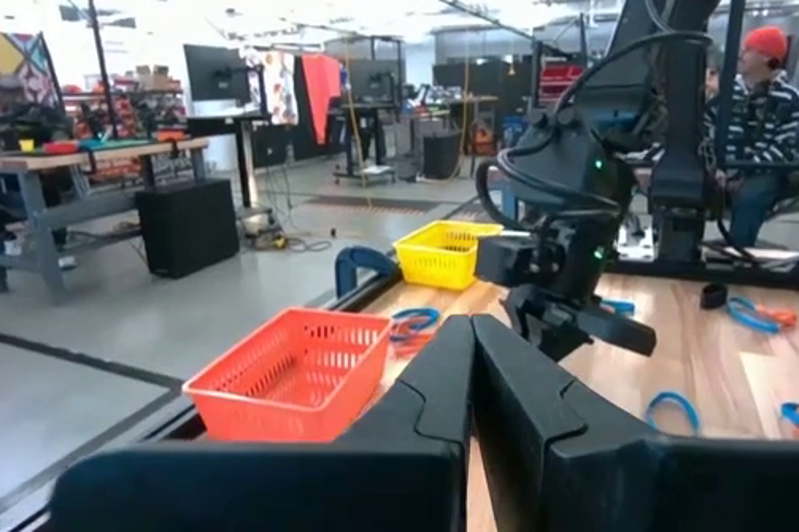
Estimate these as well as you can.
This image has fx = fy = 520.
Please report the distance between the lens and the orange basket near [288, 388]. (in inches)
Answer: I'd estimate 18.0 in.
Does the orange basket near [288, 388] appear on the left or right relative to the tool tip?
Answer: Left, judging by the image.
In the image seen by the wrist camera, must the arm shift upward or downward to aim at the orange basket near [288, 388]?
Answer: Camera frame says down.
